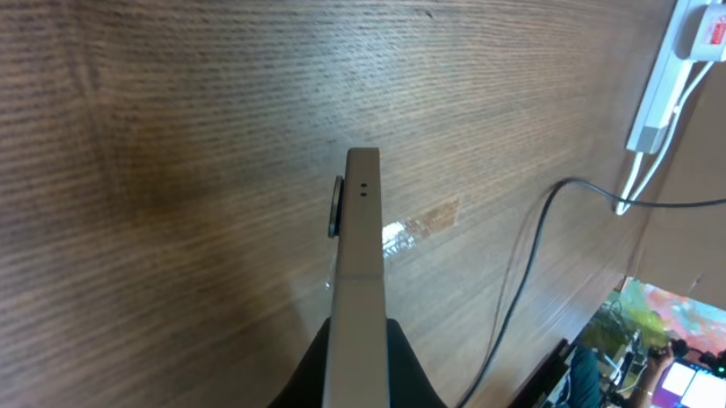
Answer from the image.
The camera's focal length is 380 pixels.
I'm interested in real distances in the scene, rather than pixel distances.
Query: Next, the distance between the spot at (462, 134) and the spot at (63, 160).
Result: About 15.8 centimeters.
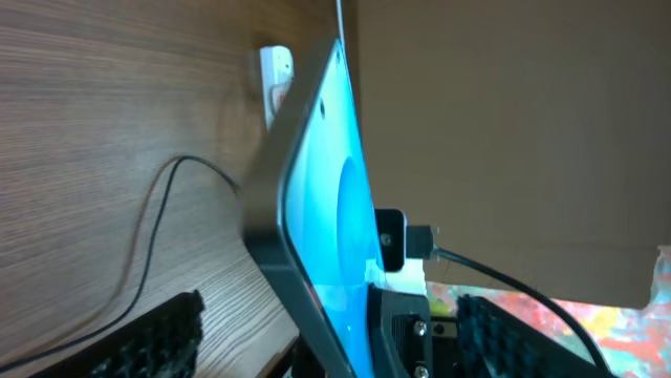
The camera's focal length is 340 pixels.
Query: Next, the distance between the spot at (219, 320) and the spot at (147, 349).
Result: About 42.0 centimeters.
